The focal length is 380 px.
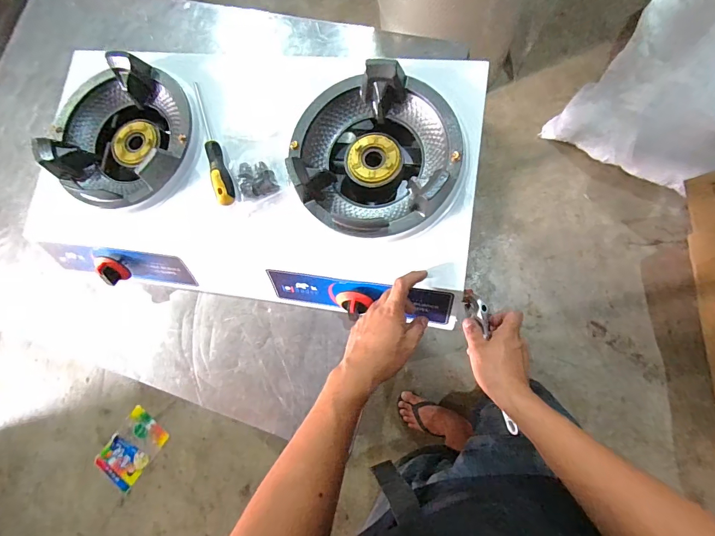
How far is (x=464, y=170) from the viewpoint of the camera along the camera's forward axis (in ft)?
1.730

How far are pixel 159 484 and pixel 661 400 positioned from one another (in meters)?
1.799

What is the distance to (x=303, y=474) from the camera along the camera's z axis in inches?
13.89

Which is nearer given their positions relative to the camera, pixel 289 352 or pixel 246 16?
pixel 289 352

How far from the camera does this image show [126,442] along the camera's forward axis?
1501mm

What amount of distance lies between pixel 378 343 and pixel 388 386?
0.954 metres

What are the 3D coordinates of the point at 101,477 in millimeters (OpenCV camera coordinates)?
(-1002, 820, 1473)

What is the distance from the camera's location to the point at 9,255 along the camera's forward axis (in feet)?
2.417

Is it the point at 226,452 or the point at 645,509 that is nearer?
the point at 645,509

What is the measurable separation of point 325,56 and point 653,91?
0.988m

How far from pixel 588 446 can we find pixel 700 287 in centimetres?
103.7

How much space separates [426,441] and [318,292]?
905mm

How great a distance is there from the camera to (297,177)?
511mm

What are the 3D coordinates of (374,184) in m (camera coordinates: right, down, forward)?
(0.026, -0.126, 0.568)

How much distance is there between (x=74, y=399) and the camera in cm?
152.8

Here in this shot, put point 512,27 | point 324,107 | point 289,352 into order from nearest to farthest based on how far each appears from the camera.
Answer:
point 324,107 → point 289,352 → point 512,27

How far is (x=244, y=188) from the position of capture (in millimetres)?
555

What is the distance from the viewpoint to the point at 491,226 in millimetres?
1361

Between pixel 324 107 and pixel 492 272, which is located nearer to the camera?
pixel 324 107

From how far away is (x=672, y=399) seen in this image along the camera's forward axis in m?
1.207

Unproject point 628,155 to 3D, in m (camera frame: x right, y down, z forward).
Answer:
(0.857, -0.356, 1.192)

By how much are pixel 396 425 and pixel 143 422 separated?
0.998m

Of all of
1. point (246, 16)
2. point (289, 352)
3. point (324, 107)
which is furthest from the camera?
point (246, 16)
